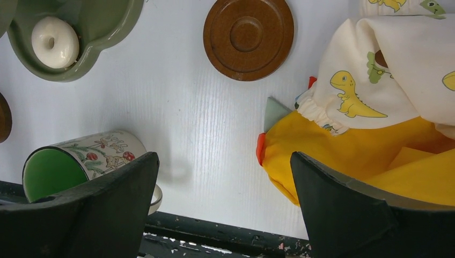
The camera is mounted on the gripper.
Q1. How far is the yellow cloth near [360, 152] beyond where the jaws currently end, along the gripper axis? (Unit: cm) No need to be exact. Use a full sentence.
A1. Along the tool axis, the yellow cloth near [360, 152] sits beyond the tool tip by 6 centimetres.

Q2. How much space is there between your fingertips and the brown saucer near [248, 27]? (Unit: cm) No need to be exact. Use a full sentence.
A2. Right now, the brown saucer near [248, 27] is 19 centimetres from the gripper tips.

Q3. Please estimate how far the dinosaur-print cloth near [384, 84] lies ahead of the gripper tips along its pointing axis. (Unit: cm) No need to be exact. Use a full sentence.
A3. For the fingertips to be even with the dinosaur-print cloth near [384, 84], the arm must advance 8 centimetres.

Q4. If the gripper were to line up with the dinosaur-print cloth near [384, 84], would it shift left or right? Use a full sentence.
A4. In this image, the dinosaur-print cloth near [384, 84] sits on the gripper's right.

